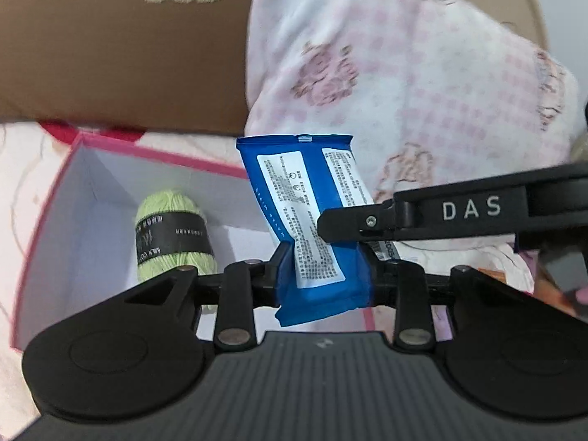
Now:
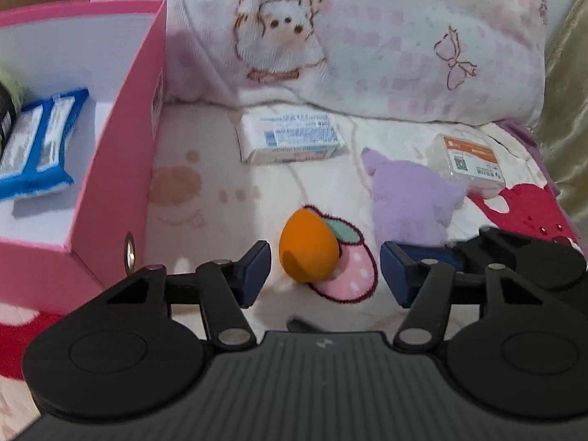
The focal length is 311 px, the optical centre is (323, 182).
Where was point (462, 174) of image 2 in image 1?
hidden
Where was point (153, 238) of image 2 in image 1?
hidden
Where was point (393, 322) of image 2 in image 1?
hidden
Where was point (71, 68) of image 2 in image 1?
[242, 207]
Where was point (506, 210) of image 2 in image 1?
hidden
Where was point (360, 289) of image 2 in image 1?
hidden
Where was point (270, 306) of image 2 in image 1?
hidden
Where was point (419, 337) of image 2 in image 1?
on the gripper
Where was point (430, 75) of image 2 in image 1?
hidden
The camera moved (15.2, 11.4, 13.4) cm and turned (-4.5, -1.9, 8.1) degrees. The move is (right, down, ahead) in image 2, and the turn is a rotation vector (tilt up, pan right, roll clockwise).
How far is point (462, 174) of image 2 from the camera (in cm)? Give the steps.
Same point in image 1: hidden, so can't triangulate
Depth: about 29.0 cm
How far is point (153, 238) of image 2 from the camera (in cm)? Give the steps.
Same point in image 1: hidden, so can't triangulate
Depth: about 18.5 cm
